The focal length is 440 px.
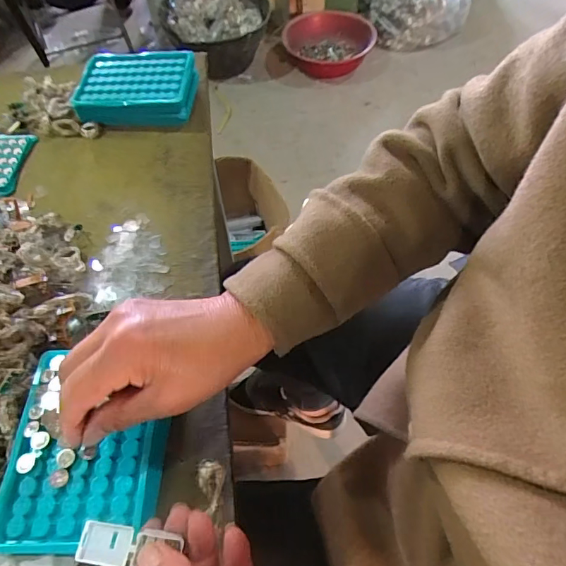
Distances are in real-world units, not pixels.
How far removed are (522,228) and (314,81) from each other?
1.68 m

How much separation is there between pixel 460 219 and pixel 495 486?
0.583 ft

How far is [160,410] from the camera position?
0.26 meters

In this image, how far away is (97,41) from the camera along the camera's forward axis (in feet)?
5.64

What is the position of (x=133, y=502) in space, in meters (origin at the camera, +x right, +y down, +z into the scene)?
(-0.094, 0.138, 0.279)

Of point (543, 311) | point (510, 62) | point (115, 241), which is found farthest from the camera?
point (115, 241)

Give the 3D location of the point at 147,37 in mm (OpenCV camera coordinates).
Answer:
(-604, -1090, 1975)

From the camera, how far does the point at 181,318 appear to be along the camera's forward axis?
0.871 ft

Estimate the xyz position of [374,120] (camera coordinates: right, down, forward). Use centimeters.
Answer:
(34.6, -61.5, 168.1)

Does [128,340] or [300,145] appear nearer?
[128,340]

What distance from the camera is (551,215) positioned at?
19.6 cm

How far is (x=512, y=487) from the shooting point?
19.5cm

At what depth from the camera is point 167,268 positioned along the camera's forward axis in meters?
0.41

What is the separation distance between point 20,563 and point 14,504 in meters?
0.03

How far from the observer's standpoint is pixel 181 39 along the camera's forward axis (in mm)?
1621

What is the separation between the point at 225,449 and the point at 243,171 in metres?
0.88

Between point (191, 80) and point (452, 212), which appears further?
point (191, 80)

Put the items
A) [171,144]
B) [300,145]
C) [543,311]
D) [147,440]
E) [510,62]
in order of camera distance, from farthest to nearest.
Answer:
[300,145], [171,144], [147,440], [510,62], [543,311]

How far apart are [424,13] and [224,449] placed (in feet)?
6.24

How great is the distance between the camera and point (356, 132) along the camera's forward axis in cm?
162.2

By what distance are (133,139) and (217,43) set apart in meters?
1.29

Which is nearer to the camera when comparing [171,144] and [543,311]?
[543,311]

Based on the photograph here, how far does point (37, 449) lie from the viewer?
0.957 ft
